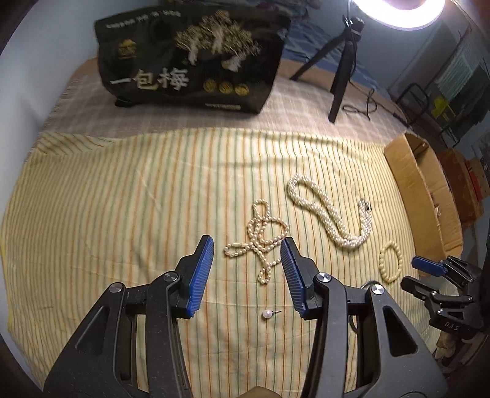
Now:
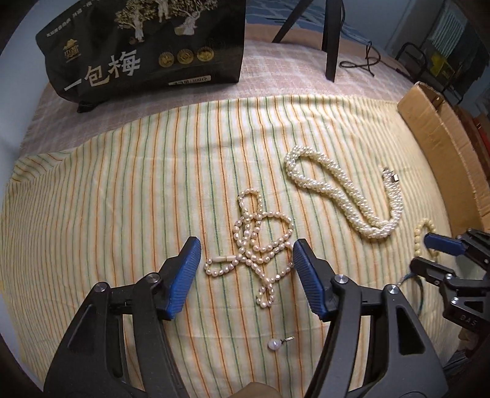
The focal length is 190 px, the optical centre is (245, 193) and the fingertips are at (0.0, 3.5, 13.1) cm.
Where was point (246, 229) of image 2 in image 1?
[257, 227]
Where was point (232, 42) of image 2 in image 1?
[264, 84]
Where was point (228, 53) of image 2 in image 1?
[259, 92]
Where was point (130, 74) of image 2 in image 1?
[176, 88]
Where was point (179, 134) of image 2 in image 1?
[213, 150]
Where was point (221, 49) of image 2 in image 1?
[254, 88]
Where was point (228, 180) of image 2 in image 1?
[247, 191]
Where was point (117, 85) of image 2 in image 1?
[161, 93]
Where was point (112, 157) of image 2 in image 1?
[155, 156]
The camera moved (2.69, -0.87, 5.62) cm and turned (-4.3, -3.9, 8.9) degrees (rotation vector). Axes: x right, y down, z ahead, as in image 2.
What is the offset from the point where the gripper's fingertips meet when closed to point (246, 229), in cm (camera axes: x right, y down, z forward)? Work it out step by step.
Same point in image 1: (257, 227)
Lens distortion: small
Corrected for the turn = (257, 227) rotated by (4.3, 3.9, -8.9) degrees = (274, 209)
Shift in x = 274 - 246 = 28 px
Pixels from centre = 274 - 245 = 29 px
Depth = (focal length * move right - pixels from centre * move ahead) / shift = (190 * 2.69 - 29 * 5.62) / 28 = (511.1 - 162.98) / 28 = 348.12 / 28 = 12.4 cm
Right of the camera = (x - centre x) * depth / focal length = (246 - 245) * 12.4 / 190 = 0.1 cm
Down from the camera = (y - centre y) * depth / focal length = (229 - 193) * 12.4 / 190 = 2.3 cm
From the fingertips = (right, down, depth) - fingertips = (0.1, 2.3, 12.4) - (0.0, 3.5, 13.1) = (0.1, -1.2, -0.7) cm
Would the fingertips close on that exact spot? maybe
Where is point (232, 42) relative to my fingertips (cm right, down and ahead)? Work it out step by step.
Same point in image 1: (264, 84)
Lens distortion: too large to triangulate
Depth ~ 13.9 cm
Right of the camera ~ -1.3 cm
Down from the camera ~ -14.5 cm
From the fingertips = (right, down, depth) - fingertips = (-1.3, -14.5, 13.9) - (0.0, 3.5, 13.1) = (-1.3, -18.0, 0.8) cm
Would the fingertips close on that exact spot? no
